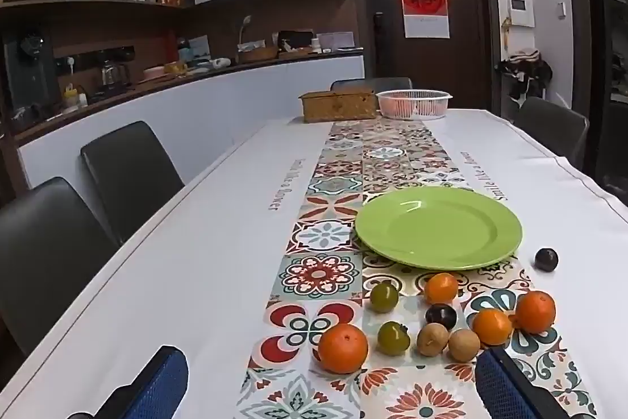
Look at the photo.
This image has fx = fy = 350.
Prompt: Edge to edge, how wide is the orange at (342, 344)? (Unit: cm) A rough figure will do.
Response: 4 centimetres

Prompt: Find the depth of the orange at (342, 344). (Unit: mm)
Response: 266 millimetres

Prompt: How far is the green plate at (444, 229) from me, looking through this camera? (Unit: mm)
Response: 449 millimetres

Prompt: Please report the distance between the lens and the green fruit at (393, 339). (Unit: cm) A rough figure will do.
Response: 28 centimetres

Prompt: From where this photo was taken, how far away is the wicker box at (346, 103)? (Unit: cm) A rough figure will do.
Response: 112 centimetres

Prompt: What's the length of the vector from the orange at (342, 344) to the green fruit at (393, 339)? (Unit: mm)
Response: 43 millimetres

